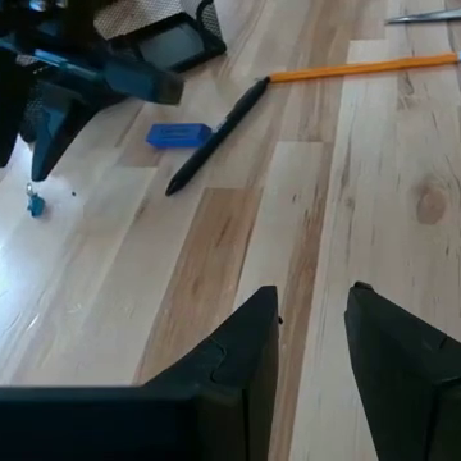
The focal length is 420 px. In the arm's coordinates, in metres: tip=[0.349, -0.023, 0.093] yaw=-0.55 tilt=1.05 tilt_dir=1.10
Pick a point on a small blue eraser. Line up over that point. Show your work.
Small blue eraser: at (170, 135)
Spot straight below the gripper: (335, 419)
Offset right in the image: about -0.110 m
Offset up in the image: about 0.210 m
Image right, in the arm's axes = (cos(yaw), sin(yaw)) = (cos(-0.55), sin(-0.55)) = (0.853, -0.523)
Image up, in the arm's axes = (-sin(yaw), cos(yaw)) = (0.523, 0.853)
Move = offset right * image right + offset up * image up = -0.110 * (0.853, -0.523) + 0.210 * (0.523, 0.853) = (0.016, 0.237) m
Goal = tip + move = (0.349, -0.023) + (0.016, 0.237) = (0.365, 0.214) m
Length of the move = sqrt(0.016^2 + 0.237^2) = 0.238 m
Lined up before moving (within 0.02 m)? 0.238 >= 0.02, so no
